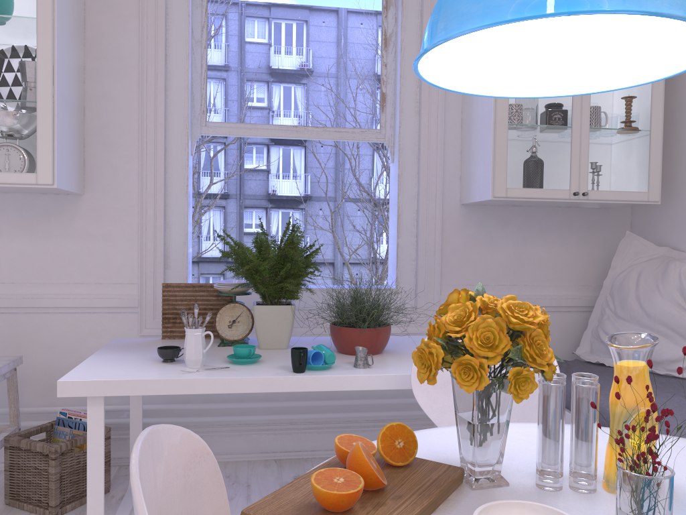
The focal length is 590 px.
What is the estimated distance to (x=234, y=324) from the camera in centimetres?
239

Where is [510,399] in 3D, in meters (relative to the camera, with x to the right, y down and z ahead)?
(0.29, 0.25, 1.03)

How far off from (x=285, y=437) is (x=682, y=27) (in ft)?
7.76

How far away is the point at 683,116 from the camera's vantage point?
2765 millimetres

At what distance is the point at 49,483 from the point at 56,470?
55 millimetres

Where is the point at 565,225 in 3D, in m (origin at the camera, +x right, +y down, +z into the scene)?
(1.16, -0.17, 3.08)

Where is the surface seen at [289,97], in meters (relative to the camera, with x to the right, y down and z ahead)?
(-0.27, -0.80, 2.99)

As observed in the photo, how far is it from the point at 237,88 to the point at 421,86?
91cm

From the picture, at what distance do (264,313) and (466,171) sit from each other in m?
1.27

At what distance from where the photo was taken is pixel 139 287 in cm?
275

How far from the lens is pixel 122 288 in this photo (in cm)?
275

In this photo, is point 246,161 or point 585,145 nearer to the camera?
point 585,145

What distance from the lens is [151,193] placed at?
276 cm

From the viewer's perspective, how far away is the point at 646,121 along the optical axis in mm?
2698

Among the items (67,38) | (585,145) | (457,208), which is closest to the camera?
(67,38)

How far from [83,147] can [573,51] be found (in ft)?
7.08

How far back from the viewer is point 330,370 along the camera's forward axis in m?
1.96

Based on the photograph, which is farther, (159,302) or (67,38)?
(159,302)

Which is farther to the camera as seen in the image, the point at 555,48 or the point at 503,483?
the point at 555,48

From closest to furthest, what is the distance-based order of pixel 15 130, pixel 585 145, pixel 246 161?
pixel 15 130, pixel 585 145, pixel 246 161

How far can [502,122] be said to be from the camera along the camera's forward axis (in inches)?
102

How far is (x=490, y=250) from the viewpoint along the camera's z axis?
3.02 metres

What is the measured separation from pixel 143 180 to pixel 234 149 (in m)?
3.43
